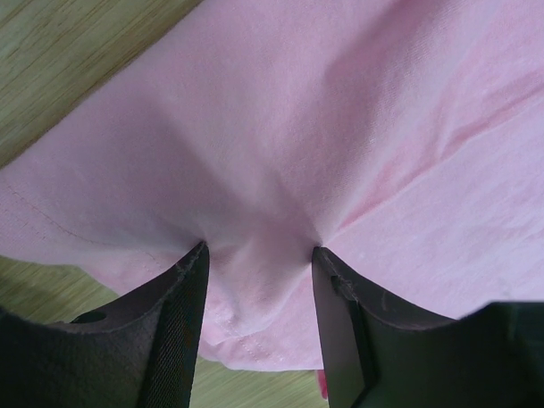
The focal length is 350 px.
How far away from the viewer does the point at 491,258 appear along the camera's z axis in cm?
22.4

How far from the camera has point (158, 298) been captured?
0.086m

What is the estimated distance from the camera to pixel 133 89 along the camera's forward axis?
111 millimetres

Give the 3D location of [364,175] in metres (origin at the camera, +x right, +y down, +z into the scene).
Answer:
(0.038, -0.012, 0.147)

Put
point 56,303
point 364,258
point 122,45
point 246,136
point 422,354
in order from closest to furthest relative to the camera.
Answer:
point 422,354 → point 122,45 → point 246,136 → point 56,303 → point 364,258

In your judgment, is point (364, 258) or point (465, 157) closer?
point (465, 157)

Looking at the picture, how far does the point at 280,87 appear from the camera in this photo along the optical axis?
4.84 inches

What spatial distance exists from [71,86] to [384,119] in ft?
0.351

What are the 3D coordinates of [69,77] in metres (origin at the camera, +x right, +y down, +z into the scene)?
(-0.063, -0.039, 0.108)

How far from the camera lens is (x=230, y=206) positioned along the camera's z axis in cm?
14.1

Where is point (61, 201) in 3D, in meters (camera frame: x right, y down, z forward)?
(-0.074, -0.001, 0.123)

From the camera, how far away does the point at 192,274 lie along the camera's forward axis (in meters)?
0.109

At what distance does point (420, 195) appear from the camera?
0.575ft

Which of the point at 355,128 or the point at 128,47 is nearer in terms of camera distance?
the point at 128,47

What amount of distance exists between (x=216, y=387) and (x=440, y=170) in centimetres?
19.3

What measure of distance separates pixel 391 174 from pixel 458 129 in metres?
0.035

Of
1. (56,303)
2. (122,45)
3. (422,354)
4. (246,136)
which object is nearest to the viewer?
(422,354)

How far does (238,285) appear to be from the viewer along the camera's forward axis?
6.53 inches

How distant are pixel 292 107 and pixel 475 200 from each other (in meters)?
0.123

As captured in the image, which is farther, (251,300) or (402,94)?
(251,300)

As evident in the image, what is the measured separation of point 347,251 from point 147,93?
125 millimetres

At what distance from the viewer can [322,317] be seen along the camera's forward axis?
118mm

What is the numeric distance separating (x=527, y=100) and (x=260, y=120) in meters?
0.124
